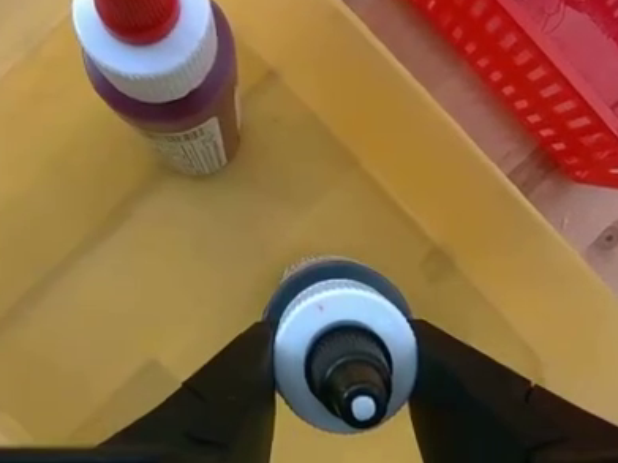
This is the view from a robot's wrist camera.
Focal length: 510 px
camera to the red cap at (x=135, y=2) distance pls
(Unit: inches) approximately 3.5 inches
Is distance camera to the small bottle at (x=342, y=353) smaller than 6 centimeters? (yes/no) no
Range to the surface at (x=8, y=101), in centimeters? approximately 18.7 centimeters
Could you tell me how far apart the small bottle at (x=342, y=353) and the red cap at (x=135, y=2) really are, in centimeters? approximately 6.9 centimeters
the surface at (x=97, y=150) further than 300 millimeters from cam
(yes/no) no
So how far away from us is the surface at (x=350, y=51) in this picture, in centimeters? approximately 20.0 centimeters
